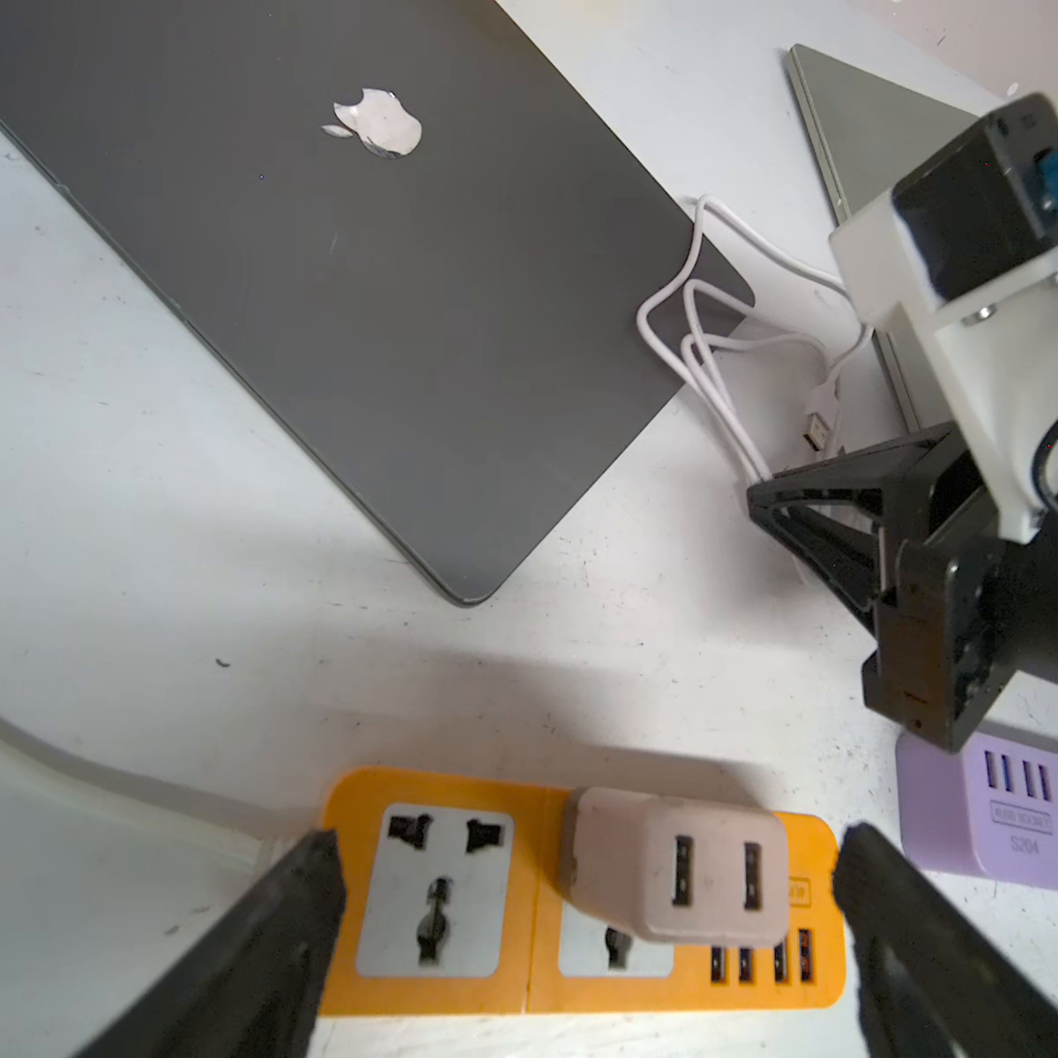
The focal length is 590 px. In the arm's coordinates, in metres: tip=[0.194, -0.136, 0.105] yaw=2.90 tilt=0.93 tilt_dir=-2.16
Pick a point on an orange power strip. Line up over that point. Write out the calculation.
Orange power strip: pixel (445, 796)
Where the gripper would land: (475, 825)
Offset right in the picture ≈ -0.009 m
Offset up in the picture ≈ 0.006 m
Picture right, in the arm's axes = (cos(yaw), sin(yaw)) = (cos(2.90), sin(2.90)) = (-0.971, 0.239)
Picture up, in the arm's axes = (-sin(yaw), cos(yaw)) = (-0.239, -0.971)
Move = offset right × picture right + offset up × picture up = -0.009 × (-0.971, 0.239) + 0.006 × (-0.239, -0.971) = (0.007, -0.008) m
New position = tip + move = (0.194, -0.136) + (0.007, -0.008) = (0.201, -0.144) m
Distance to move = √(0.007² + (-0.008)²) = 0.011 m
Lined up before the move (within 0.02 m)? 0.011 < 0.02, so yes
